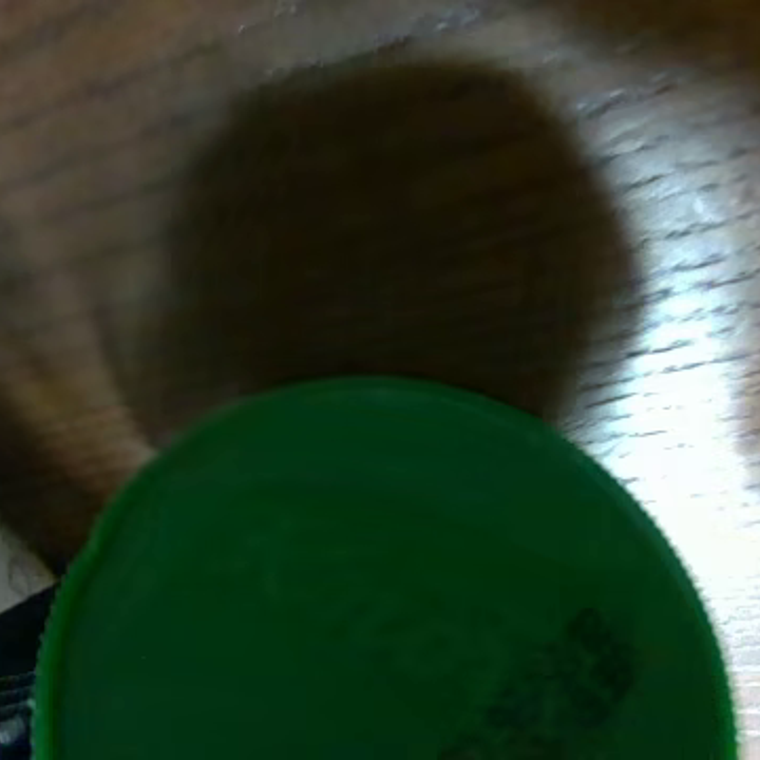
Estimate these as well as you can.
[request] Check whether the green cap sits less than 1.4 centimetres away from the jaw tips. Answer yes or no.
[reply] no
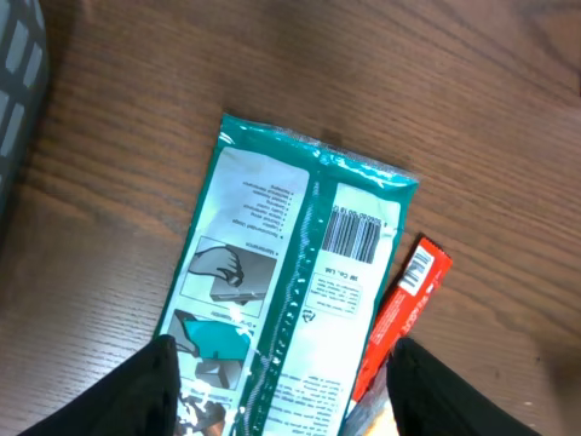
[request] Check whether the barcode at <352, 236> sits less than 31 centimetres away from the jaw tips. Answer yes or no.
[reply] yes
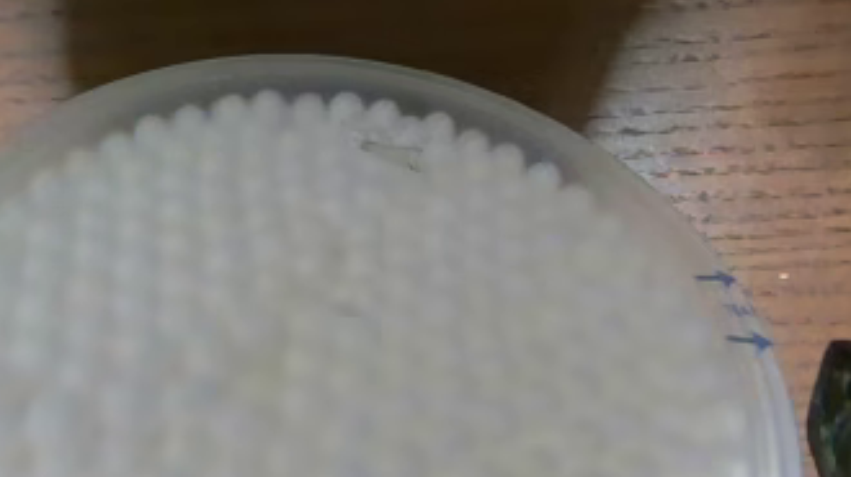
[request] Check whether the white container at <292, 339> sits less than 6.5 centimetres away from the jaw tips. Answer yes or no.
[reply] yes
